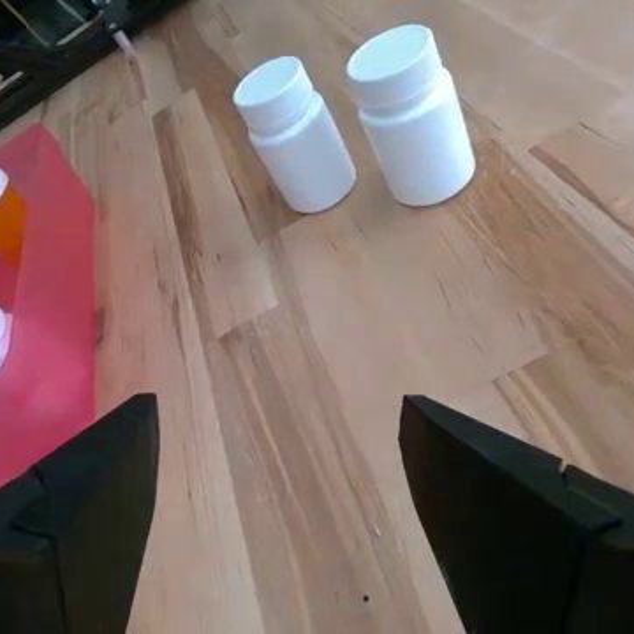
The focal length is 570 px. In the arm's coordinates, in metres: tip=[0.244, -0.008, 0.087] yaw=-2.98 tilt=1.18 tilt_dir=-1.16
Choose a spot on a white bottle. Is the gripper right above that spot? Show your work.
White bottle: pixel (402, 81)
Where the gripper would land: (438, 575)
Offset right in the picture ≈ 0.043 m (measured parallel to the ground, though from here the point appears left of the landing spot)
Offset up in the picture ≈ 0.156 m
Picture right, in the arm's axes = (cos(yaw), sin(yaw)) = (cos(-2.98), sin(-2.98)) = (-0.987, -0.161)
Picture up, in the arm's axes = (-sin(yaw), cos(yaw)) = (0.161, -0.987)
Move = offset right × picture right + offset up × picture up = 0.043 × (-0.987, -0.161) + 0.156 × (0.161, -0.987) = (-0.017, -0.161) m
New position = tip + move = (0.244, -0.008) + (-0.017, -0.161) = (0.227, -0.169) m
Distance to move = √((-0.017)² + (-0.161)²) = 0.162 m
Lined up (within 0.02 m)? 0.162 ≥ 0.02, so no
